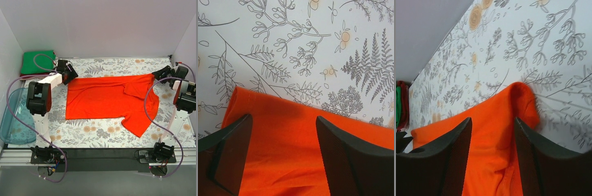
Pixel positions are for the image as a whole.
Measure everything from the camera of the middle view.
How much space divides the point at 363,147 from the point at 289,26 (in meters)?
0.12

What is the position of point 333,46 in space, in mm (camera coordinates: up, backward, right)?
(59, -185, 43)

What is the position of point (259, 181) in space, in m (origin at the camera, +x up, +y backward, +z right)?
(-0.090, -0.168, -0.039)

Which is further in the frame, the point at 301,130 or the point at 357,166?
the point at 301,130

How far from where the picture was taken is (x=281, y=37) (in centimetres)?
15.2

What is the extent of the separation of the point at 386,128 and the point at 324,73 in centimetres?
16.4

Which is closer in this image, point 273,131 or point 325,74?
point 273,131

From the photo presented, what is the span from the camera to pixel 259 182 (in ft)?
0.55

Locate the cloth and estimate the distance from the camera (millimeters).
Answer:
(284, 147), 179 millimeters

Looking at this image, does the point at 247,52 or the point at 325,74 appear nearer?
the point at 247,52

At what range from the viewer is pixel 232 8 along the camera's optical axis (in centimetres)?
12.5

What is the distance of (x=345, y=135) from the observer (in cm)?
9.6

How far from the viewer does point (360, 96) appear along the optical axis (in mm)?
228

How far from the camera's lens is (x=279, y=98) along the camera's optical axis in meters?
0.16

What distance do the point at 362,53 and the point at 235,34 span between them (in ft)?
0.52

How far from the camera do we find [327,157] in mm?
109

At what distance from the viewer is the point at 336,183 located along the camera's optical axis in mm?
91

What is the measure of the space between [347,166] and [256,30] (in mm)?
125
